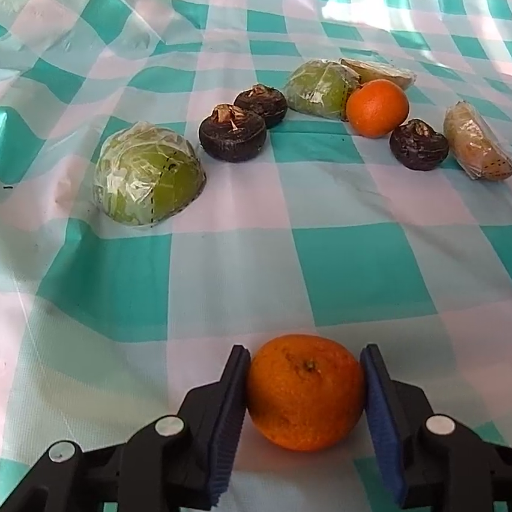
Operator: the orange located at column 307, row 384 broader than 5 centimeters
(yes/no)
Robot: No
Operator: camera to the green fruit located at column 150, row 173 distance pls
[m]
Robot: Approximately 0.154 meters.
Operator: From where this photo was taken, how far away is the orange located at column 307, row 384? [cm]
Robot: The depth is 9.5 centimeters.
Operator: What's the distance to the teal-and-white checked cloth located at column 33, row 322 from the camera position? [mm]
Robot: 96 millimeters.
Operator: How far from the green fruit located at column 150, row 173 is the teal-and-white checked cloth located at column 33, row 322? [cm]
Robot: It's about 8.6 centimeters.
